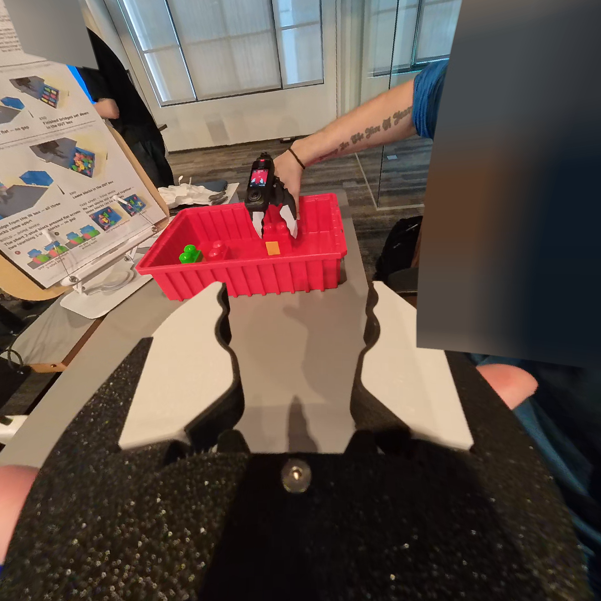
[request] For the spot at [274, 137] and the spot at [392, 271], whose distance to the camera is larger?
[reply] Probably the spot at [274, 137].
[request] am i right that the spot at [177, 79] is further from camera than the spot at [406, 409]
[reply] yes
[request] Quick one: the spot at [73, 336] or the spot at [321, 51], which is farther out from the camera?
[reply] The spot at [321, 51] sits farther back.
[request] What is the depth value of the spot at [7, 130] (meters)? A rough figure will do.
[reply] The camera is 0.4 m from the spot at [7, 130].
